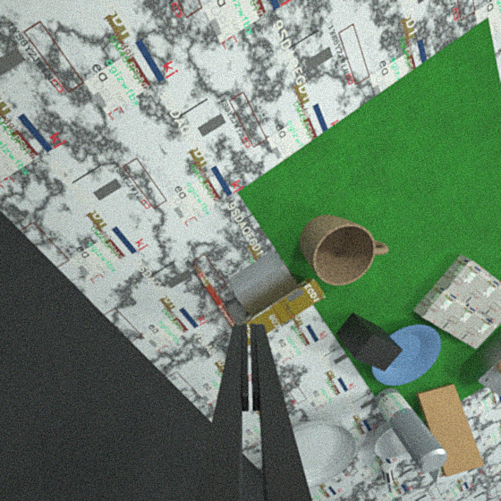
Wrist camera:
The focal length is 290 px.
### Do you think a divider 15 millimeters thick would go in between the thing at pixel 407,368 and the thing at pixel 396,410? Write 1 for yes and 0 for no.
1

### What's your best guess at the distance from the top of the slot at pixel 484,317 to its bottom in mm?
4 millimeters

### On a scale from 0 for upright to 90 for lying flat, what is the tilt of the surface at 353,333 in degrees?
0 deg

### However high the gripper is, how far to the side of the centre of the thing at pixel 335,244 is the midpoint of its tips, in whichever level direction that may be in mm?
186 millimeters

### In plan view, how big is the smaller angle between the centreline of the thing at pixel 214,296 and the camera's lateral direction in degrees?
64 deg

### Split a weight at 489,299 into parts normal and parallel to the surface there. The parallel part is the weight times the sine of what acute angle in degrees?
0 deg

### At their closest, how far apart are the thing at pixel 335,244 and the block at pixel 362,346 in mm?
112 millimeters

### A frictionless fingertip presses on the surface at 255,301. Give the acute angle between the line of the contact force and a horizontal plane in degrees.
90 deg

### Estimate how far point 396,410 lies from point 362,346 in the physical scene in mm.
205 millimeters

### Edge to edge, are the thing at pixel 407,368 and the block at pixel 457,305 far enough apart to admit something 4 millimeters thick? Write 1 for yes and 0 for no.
1

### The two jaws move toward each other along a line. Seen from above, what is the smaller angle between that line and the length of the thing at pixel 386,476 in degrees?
74 deg

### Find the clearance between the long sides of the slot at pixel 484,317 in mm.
12 millimeters

